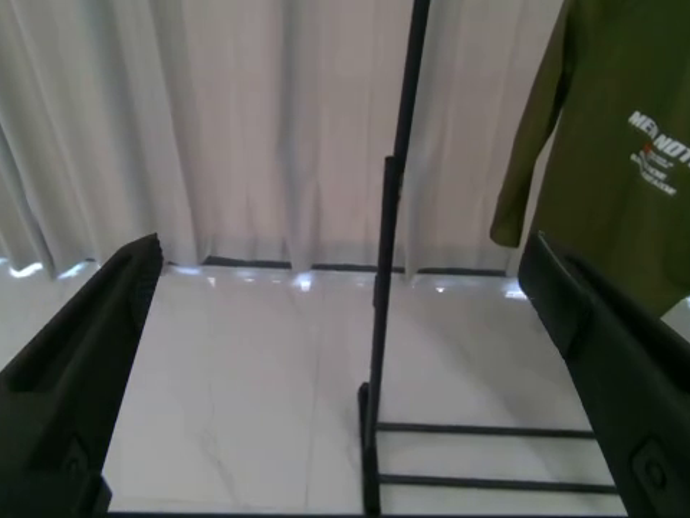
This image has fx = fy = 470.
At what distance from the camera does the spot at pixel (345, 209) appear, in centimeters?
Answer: 166.8 cm
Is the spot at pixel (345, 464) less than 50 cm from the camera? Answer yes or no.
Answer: No
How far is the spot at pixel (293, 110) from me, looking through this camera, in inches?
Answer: 56.6 in
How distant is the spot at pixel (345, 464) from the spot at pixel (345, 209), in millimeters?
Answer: 863 mm
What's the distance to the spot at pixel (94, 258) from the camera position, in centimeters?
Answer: 167.8 cm
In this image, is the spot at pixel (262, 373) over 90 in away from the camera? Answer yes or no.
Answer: No
